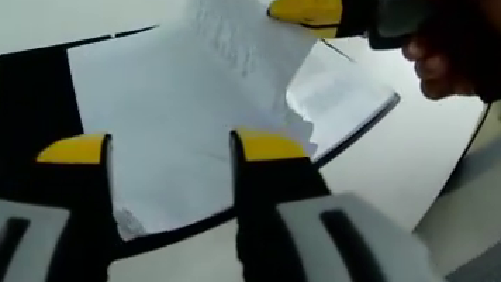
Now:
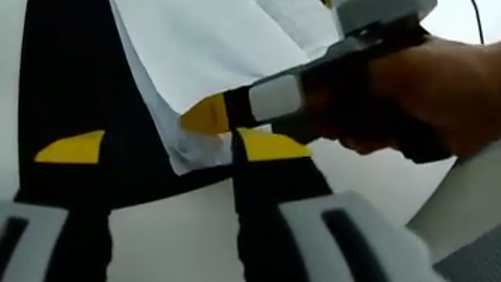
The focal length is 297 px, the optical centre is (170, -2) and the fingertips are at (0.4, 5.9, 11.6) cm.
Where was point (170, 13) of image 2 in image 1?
[132, 79]
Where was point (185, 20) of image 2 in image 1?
[147, 87]
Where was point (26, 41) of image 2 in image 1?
out of view
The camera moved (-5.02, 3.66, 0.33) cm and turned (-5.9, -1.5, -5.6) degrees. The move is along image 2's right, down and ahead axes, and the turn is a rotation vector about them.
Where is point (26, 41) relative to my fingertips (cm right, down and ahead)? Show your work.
In image 1: out of view, so can't triangulate
Estimated depth ≈ 30.3 cm
Right of the camera ≈ -16.2 cm
Down from the camera ≈ 4.9 cm
Offset = (right, down, depth) − fingertips = (-16.2, 4.9, 30.3) − (0.4, 5.9, 11.6) = (-16.6, -1.0, 18.7) cm
Between the fingers? no
